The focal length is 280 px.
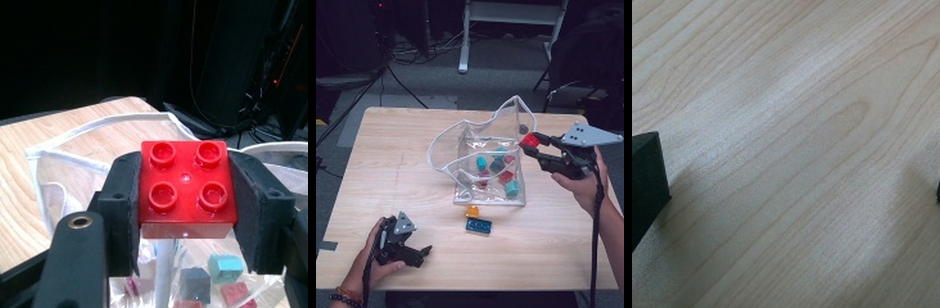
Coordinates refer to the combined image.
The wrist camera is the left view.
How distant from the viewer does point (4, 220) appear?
376mm

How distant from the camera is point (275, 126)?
6.949ft

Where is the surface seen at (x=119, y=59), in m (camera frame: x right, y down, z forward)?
(-0.190, -0.531, 1.573)

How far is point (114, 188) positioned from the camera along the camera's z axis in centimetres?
7.8

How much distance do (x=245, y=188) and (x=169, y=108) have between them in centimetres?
181.4

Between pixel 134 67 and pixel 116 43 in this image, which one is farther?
pixel 134 67

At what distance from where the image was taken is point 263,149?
0.883 ft

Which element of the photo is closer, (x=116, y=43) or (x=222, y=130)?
(x=116, y=43)

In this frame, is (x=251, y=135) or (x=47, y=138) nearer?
(x=47, y=138)

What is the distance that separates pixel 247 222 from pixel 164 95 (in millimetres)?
1788

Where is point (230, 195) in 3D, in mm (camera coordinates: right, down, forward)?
(26, 14, 94)

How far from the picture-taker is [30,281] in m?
0.06

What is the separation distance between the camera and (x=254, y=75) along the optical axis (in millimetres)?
1930

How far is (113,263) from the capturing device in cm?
7.7

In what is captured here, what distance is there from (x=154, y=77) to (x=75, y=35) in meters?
0.51

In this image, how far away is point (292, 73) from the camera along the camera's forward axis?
1941 millimetres
